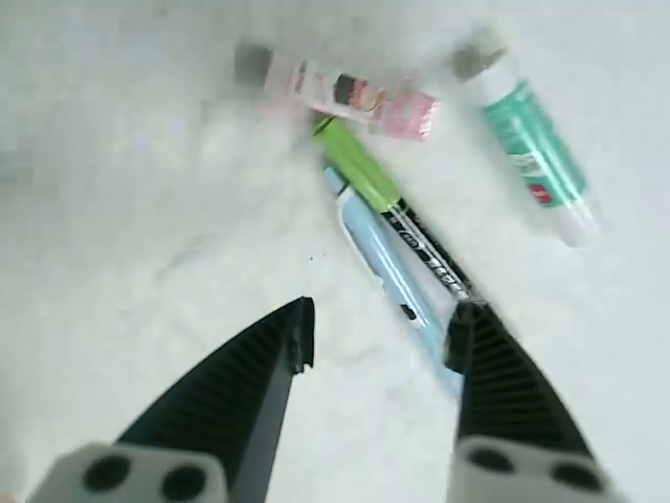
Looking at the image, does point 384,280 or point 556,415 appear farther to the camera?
point 384,280

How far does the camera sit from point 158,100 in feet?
0.575

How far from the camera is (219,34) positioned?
173mm

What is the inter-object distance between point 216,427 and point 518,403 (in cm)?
5.7

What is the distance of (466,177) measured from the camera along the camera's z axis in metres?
0.198

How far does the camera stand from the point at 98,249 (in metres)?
0.186

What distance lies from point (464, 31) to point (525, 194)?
7.1 cm

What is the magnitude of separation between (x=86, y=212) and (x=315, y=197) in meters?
0.088

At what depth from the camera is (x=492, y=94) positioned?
0.177 metres

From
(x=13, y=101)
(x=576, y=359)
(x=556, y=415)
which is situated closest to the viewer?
(x=556, y=415)

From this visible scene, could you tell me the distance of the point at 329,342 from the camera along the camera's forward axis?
20.9 cm

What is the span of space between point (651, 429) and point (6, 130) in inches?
12.70

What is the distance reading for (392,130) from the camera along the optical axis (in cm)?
18.3

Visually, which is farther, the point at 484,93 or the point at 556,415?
the point at 484,93

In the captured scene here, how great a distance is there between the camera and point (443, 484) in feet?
0.791

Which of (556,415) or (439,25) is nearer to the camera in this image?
(556,415)

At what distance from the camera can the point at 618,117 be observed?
20.1cm

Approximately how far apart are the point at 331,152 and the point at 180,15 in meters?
0.072

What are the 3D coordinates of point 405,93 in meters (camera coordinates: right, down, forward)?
(0.023, -0.060, 0.180)

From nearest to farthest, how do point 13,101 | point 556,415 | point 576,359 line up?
point 556,415 < point 13,101 < point 576,359

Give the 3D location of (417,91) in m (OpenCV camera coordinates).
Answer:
(0.028, -0.062, 0.182)

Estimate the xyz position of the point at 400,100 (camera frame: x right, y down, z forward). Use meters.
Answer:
(0.021, -0.058, 0.180)

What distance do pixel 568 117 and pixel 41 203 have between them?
0.698 ft
